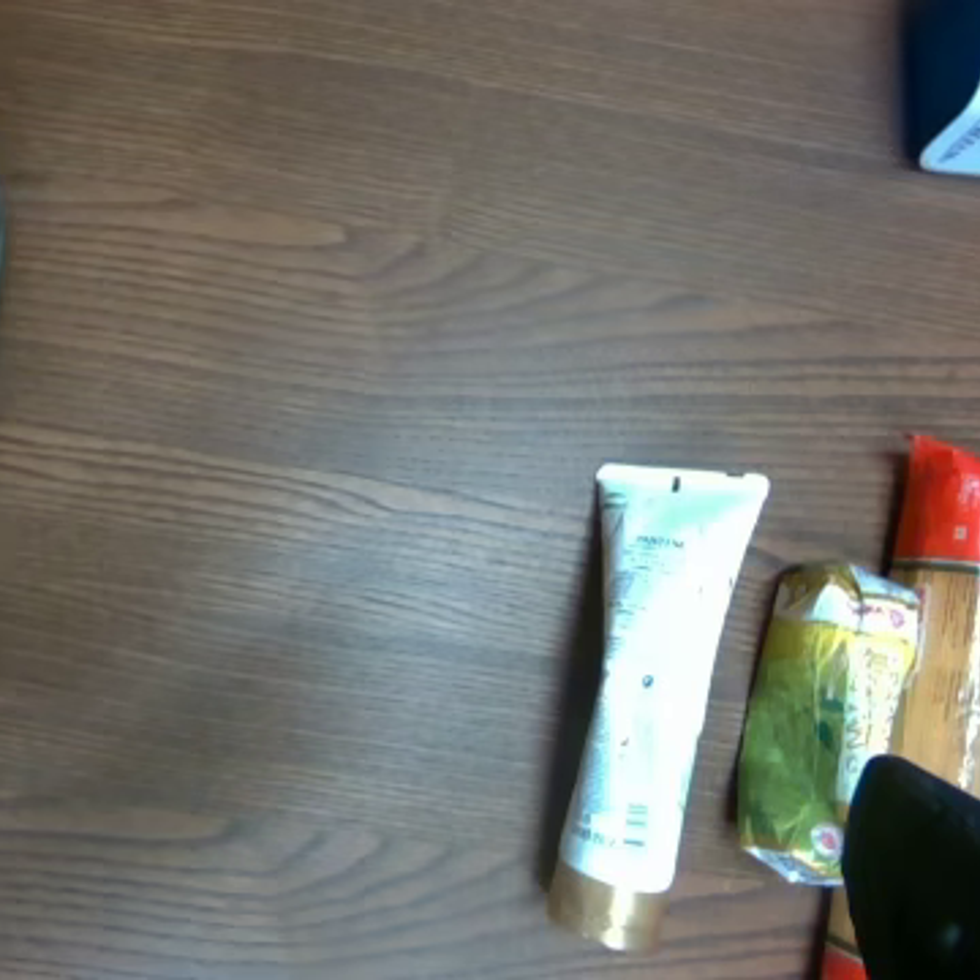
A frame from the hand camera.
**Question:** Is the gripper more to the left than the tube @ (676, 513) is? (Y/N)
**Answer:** Y

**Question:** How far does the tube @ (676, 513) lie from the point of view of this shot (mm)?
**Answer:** The tube @ (676, 513) sits about 397 millimeters away.

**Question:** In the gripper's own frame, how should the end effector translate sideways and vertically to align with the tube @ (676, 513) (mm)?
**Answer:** Move the gripper 138 millimeters to the right and 111 millimeters down.

